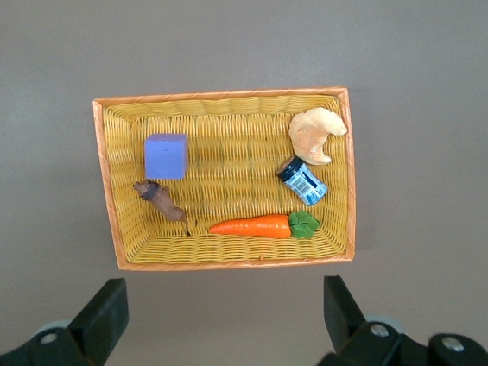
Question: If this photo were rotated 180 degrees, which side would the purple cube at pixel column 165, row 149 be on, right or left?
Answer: right

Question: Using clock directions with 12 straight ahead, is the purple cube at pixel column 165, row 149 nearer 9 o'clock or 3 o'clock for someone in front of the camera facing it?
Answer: 3 o'clock

